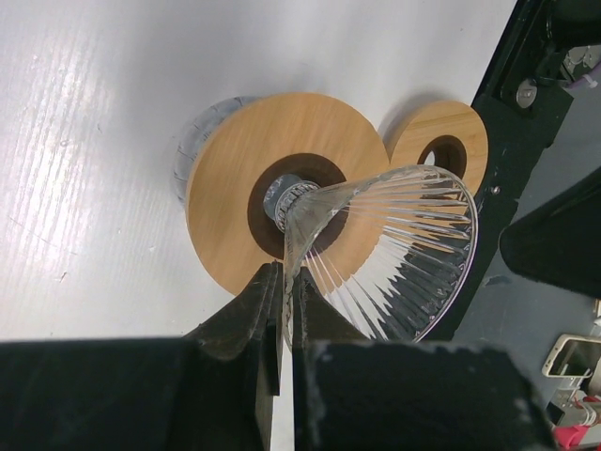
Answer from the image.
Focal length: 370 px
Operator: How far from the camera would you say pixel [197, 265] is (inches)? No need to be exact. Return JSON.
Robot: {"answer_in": 12}
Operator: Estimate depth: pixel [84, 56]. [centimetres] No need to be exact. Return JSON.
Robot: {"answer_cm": 22}
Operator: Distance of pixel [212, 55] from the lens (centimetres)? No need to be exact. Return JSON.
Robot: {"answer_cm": 25}
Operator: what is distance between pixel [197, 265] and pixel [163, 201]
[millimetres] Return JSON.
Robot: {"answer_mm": 60}
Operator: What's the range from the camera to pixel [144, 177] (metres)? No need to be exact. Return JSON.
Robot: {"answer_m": 0.26}
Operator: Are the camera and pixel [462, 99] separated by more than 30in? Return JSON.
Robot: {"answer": false}
